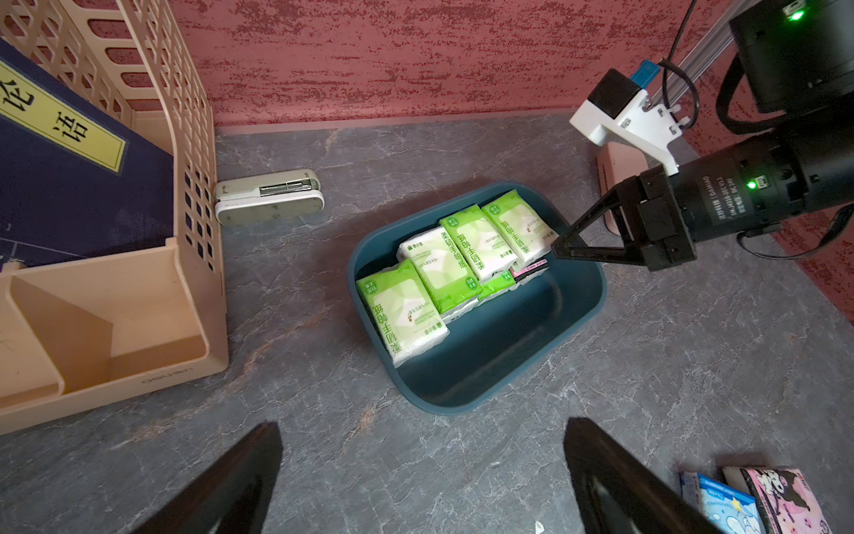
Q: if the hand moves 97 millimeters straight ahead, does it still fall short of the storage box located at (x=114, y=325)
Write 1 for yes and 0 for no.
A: 1
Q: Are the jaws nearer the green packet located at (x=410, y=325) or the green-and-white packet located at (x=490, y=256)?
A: green packet
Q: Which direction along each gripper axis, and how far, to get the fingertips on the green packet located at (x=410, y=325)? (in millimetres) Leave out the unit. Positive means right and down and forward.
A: [-11, 65, 137]
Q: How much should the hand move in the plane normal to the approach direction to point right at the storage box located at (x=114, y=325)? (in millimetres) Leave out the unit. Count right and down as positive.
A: [-255, 65]
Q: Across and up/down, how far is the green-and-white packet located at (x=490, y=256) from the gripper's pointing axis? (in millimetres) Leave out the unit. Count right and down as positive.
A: [66, 40]
